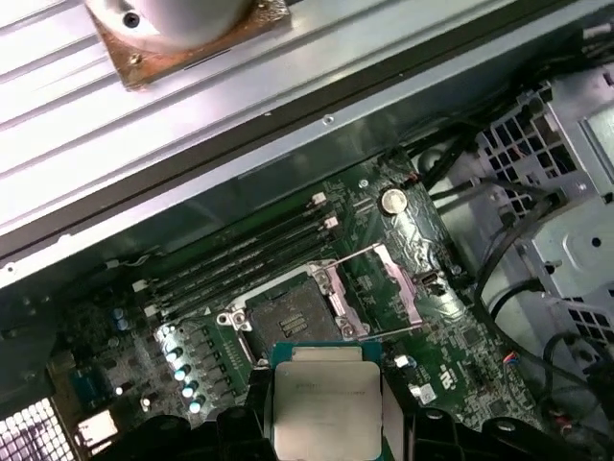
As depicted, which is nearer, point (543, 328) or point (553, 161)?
point (553, 161)

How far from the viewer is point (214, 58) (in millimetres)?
333

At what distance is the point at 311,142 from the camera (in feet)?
0.51

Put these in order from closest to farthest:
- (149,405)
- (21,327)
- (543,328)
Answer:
(21,327) < (149,405) < (543,328)

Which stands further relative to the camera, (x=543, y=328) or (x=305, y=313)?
(x=543, y=328)

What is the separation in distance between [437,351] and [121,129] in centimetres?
32.1

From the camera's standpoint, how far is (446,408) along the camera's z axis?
0.29 m

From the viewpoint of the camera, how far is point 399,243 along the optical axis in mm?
304

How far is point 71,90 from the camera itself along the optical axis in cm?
32.6

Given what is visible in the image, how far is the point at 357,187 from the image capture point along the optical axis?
307 mm

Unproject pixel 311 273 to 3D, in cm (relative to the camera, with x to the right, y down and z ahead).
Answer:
(0.5, 3.0, 29.6)

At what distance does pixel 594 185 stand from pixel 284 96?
238 mm

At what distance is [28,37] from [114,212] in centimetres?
29.8

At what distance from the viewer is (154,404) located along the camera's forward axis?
0.28 meters

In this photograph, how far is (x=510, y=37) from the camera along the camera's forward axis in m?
0.16

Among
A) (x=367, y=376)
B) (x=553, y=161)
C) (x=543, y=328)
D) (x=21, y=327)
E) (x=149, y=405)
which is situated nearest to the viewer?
(x=367, y=376)

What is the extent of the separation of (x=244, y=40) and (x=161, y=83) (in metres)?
0.08

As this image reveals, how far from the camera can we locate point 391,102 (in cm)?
15.7

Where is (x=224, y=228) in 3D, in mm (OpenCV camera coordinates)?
(-64, -5, 299)

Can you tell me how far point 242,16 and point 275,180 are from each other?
17.9cm

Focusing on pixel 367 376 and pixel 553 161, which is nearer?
pixel 367 376

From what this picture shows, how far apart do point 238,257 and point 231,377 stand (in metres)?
0.09

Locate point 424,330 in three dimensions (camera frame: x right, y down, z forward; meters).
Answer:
(0.094, 0.076, 0.298)
